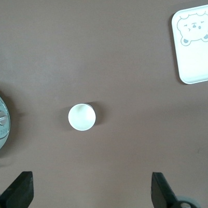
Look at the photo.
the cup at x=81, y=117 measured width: 7.8 cm
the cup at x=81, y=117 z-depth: 56.1 cm
